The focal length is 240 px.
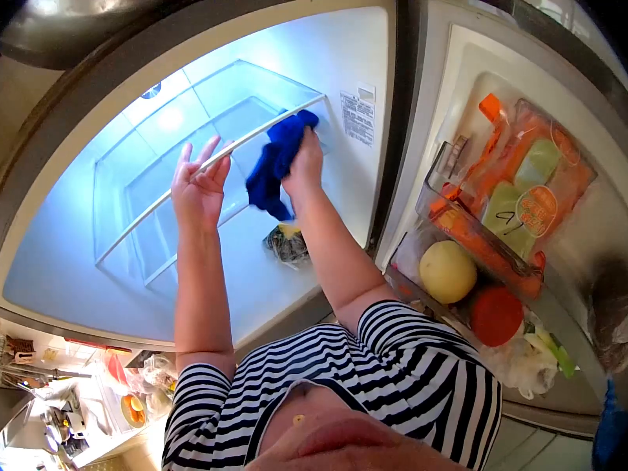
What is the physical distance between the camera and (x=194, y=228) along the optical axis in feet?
0.977

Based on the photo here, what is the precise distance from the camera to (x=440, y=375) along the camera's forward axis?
0.160 meters

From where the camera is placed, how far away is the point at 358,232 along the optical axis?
62.7 cm

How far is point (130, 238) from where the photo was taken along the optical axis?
422 millimetres

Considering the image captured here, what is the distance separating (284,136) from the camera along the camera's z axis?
1.125 feet

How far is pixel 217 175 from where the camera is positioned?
0.325 m

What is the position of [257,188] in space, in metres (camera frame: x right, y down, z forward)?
(-0.097, -0.083, 0.403)

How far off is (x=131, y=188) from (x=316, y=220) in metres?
0.536

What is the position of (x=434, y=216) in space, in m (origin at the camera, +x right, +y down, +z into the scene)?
(0.111, -0.019, 0.201)

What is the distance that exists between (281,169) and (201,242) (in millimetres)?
161

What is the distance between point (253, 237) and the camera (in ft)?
2.451

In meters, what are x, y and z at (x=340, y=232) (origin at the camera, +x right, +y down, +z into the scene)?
(0.043, -0.005, 0.389)

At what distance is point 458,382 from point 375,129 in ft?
1.054

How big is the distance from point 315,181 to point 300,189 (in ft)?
0.086

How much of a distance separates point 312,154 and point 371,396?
33.1 centimetres

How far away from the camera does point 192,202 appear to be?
290 mm

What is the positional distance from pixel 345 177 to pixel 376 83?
0.844ft

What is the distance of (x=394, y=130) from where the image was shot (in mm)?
327
